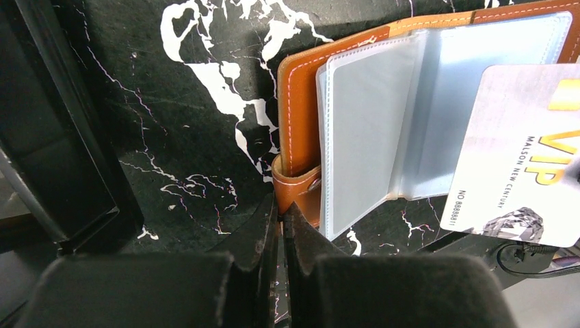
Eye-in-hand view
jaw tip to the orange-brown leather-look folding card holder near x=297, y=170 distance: 3.0 centimeters
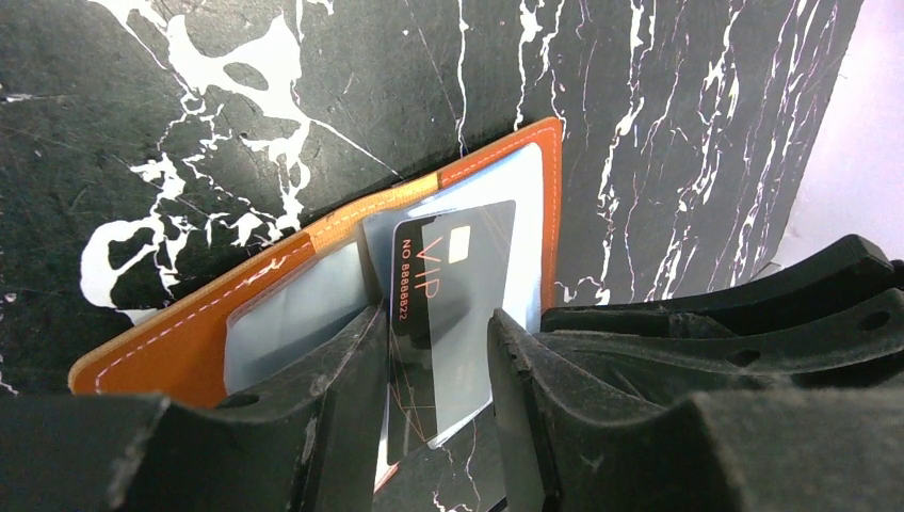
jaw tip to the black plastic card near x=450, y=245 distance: 2.3 centimeters
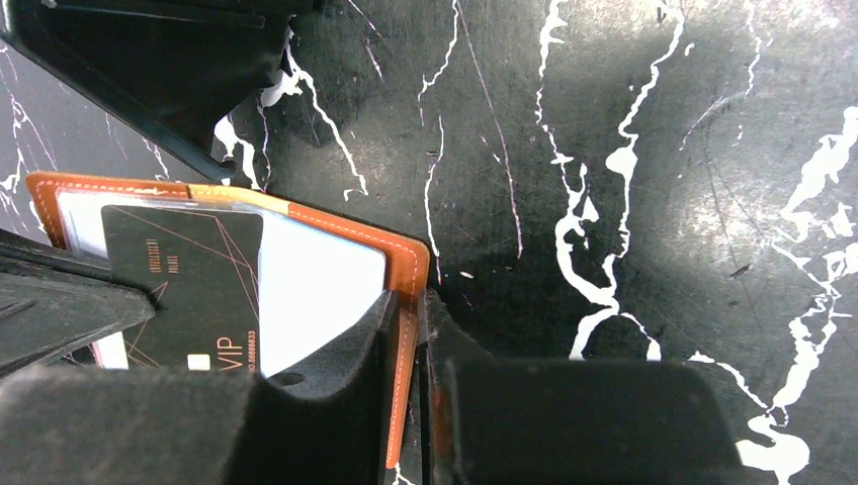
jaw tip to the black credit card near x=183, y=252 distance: 9.2 centimeters
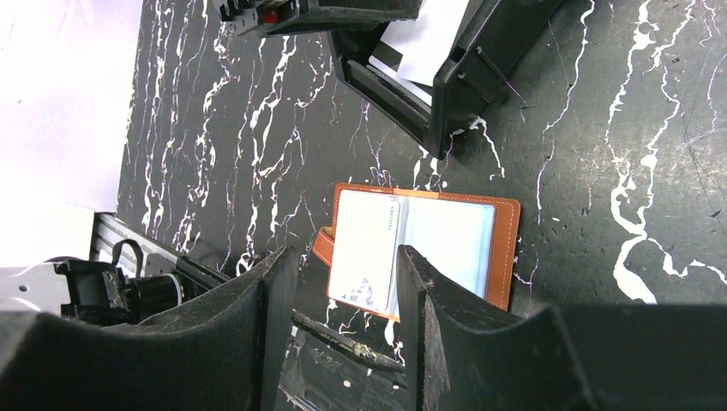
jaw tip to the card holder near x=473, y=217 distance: 12.9 centimeters
